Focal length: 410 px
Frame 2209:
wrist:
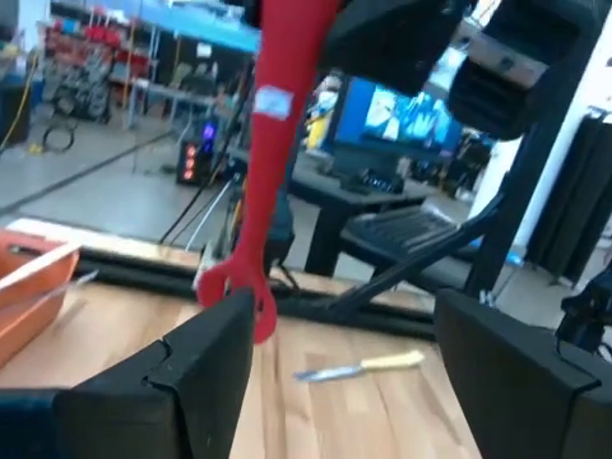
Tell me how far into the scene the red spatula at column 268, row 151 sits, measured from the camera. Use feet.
Its depth is about 0.5 ft.

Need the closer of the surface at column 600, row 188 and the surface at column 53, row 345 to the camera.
The surface at column 53, row 345 is closest.

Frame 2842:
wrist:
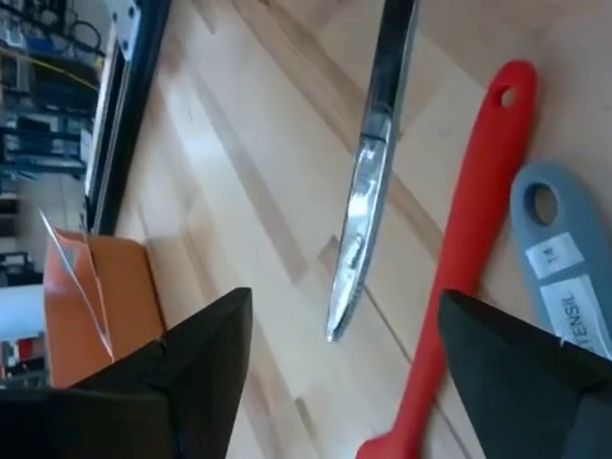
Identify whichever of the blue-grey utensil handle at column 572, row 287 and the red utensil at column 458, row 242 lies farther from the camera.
The red utensil, I'd say.

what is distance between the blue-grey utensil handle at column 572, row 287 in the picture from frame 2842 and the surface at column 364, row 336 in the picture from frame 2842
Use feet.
They're about 0.3 ft apart.

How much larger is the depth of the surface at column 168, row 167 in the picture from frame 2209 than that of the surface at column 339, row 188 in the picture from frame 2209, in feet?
Roughly 11.7 ft farther from the camera.

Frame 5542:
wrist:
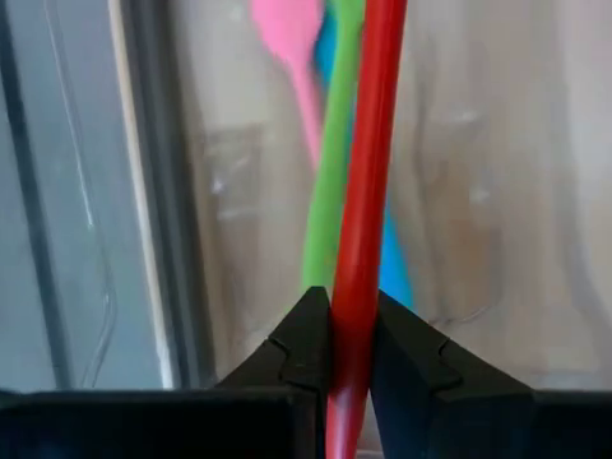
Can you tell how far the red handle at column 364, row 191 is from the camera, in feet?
0.3 ft from the camera.

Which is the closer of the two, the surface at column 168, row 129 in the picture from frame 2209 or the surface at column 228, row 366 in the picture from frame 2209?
The surface at column 228, row 366 in the picture from frame 2209 is in front.

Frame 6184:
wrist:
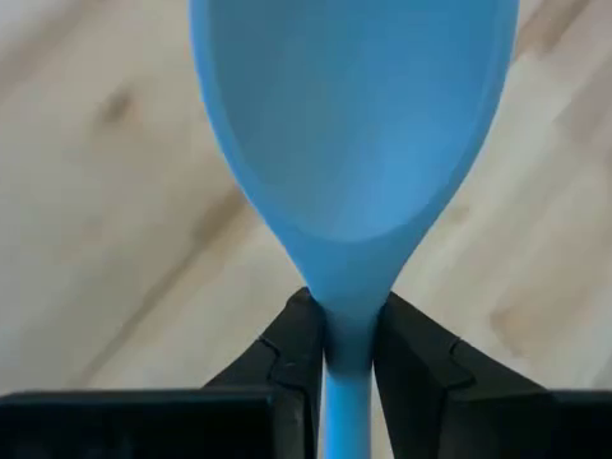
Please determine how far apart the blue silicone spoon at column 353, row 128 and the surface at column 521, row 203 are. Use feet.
Approximately 0.6 ft.

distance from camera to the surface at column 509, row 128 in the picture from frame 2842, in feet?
0.4 ft or so.

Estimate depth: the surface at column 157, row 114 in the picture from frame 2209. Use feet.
About 15.9 ft.

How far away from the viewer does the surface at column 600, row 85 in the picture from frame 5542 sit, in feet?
0.6 ft or so.

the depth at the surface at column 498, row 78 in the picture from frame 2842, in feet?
It's about 0.4 ft away.

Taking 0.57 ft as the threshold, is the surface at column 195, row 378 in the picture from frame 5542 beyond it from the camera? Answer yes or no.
Yes.

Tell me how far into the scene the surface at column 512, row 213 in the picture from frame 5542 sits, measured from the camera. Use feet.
Somewhere near 0.7 ft.

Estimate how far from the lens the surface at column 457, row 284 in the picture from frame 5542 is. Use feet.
It's roughly 0.7 ft from the lens.

